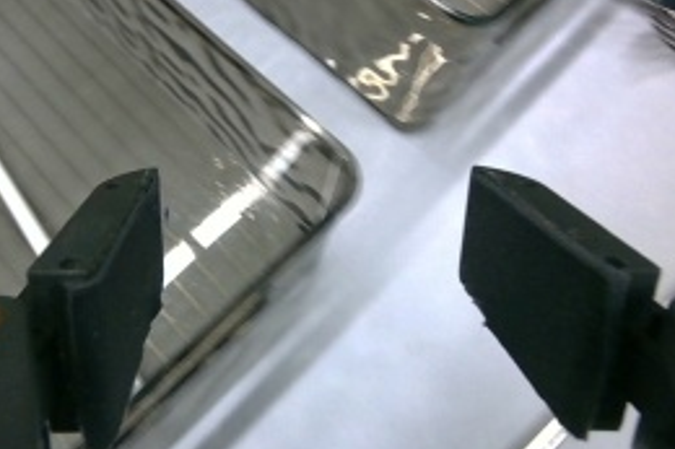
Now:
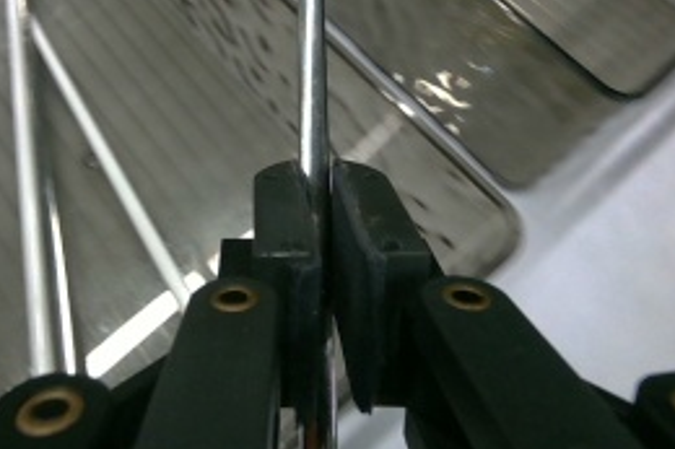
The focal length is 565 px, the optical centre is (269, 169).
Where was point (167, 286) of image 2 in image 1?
hidden
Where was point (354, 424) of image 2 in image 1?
[245, 388]
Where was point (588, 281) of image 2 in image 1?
hidden
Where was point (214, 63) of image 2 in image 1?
[90, 30]
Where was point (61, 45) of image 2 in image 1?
out of view
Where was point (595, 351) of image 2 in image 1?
hidden
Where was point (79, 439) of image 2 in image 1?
on the gripper
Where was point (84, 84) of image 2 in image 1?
out of view
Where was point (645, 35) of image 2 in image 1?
out of view
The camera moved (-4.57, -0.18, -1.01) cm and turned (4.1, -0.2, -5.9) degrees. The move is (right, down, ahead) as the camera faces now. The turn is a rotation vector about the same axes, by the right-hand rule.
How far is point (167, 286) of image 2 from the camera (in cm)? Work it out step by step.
Match in image 1: hidden, so can't triangulate
Depth by eye: about 21.3 cm
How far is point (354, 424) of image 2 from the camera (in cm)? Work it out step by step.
Match in image 1: (245, 388)
Lens distortion: small
With the camera's turn undone = (245, 388) rotated by (-4.1, 0.2, 5.9) degrees = (221, 432)
Parallax in x = 221 - 354 = -133 px
Pixels from centre = 221 - 269 = -48 px
Depth = (focal length * move right - pixels from centre * move ahead) / parallax = (565 * (-4.57) - (-48) * (-1.01)) / (-133) = (-2582.05 - 48.48) / (-133) = -2630.53 / (-133) = 19.8 cm
